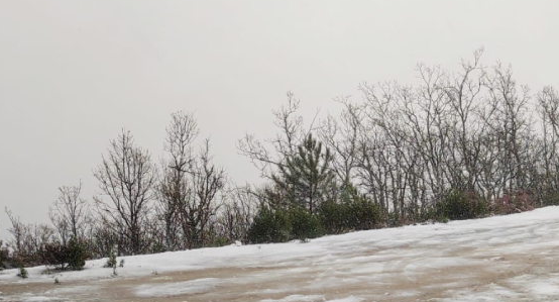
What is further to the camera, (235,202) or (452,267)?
(235,202)

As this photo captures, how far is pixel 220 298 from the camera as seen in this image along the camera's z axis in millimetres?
6901

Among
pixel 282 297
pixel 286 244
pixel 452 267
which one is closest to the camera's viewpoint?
pixel 282 297

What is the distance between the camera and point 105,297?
25.0ft

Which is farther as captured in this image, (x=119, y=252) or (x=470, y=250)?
(x=119, y=252)

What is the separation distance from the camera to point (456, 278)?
681 cm

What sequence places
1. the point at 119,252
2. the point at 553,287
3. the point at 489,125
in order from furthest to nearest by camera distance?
1. the point at 489,125
2. the point at 119,252
3. the point at 553,287

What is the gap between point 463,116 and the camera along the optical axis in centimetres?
3844

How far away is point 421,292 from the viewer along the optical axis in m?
6.06

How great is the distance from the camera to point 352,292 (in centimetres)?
653

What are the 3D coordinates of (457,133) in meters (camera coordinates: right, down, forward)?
(15.62, -1.52, 42.50)

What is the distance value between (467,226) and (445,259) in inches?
261

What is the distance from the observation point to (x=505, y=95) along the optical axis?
40369mm

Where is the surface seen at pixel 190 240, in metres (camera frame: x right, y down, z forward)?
(-4.28, 4.59, 26.68)

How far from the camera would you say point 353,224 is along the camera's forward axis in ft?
58.5

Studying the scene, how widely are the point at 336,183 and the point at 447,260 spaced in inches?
1140

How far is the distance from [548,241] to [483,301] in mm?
5782

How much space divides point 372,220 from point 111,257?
9433 mm

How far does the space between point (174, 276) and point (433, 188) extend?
1313 inches

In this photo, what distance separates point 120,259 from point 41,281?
9.72ft

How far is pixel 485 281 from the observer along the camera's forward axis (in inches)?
249

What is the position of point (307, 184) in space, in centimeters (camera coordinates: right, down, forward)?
(164, 186, 2790)

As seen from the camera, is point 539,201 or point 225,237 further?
point 539,201
